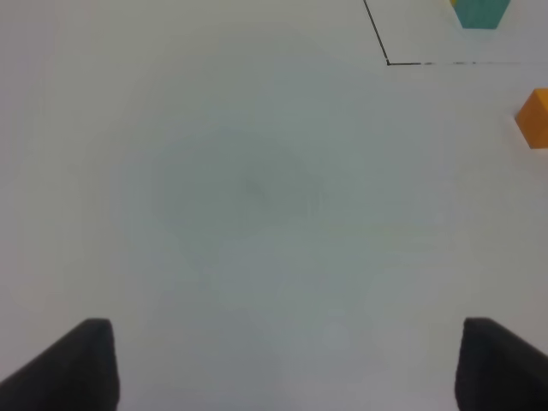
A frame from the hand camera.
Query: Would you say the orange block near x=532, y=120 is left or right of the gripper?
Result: right
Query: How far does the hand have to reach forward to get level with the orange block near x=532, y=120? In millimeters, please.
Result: 372
